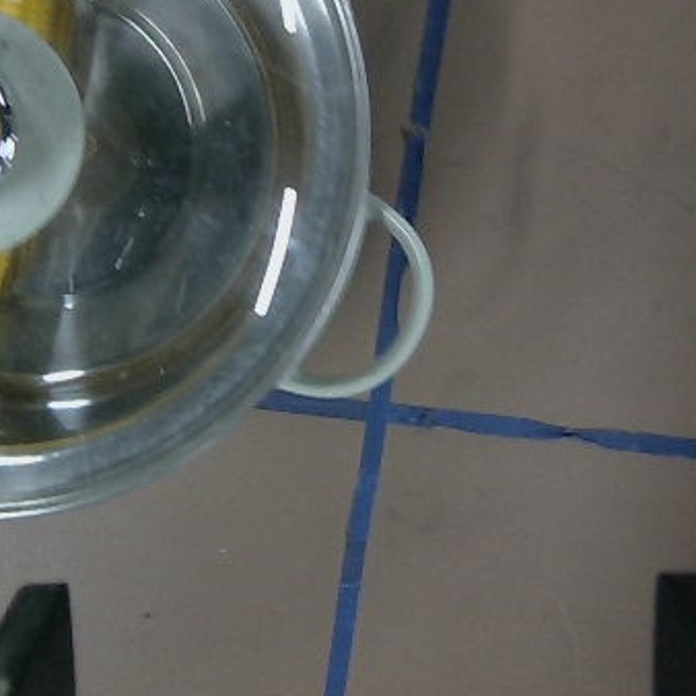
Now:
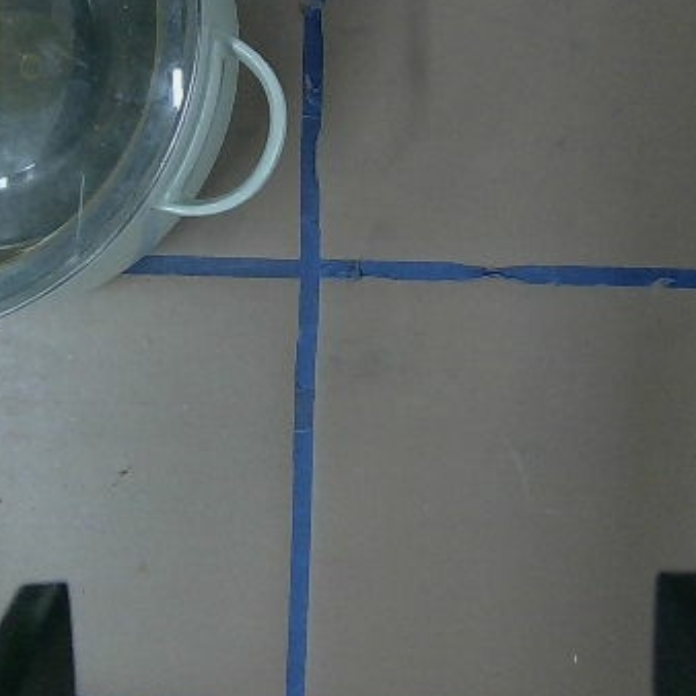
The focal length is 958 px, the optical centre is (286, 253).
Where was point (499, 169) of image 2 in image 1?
[591, 327]
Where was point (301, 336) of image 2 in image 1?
[360, 484]
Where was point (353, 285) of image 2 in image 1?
[422, 434]
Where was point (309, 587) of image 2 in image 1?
out of view
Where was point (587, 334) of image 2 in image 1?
[660, 508]
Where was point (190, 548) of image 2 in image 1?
out of view
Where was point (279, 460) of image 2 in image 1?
[320, 615]
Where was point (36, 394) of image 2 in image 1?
[58, 522]
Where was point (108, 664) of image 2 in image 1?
out of view
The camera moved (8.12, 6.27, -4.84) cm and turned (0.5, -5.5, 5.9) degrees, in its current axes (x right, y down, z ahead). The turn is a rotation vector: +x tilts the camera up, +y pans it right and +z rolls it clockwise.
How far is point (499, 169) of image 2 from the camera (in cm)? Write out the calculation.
Same point in image 1: (591, 327)
Lens distortion: small
Without the rotation = (591, 327) rotated by (-0.5, 5.5, -5.9) degrees = (703, 300)
Disparity in x = 703 - 499 = 204 px
Pixels from centre = 703 - 286 = 417 px
Depth = (focal length * move right - pixels from centre * move ahead) / disparity = (958 * 8.12 - 417 * (-4.84)) / 204 = (7778.96 - (-2018.28)) / 204 = 9797.24 / 204 = 48.0 cm
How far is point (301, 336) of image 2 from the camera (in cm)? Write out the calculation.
Same point in image 1: (360, 484)
Lens distortion: small
Without the rotation = (360, 484) rotated by (-0.5, 5.5, -5.9) degrees = (478, 482)
Disparity in x = 478 - 301 = 177 px
Pixels from centre = 478 - 286 = 192 px
Depth = (focal length * move right - pixels from centre * move ahead) / disparity = (958 * 8.12 - 192 * (-4.84)) / 177 = (7778.96 - (-929.28)) / 177 = 8708.24 / 177 = 49.2 cm
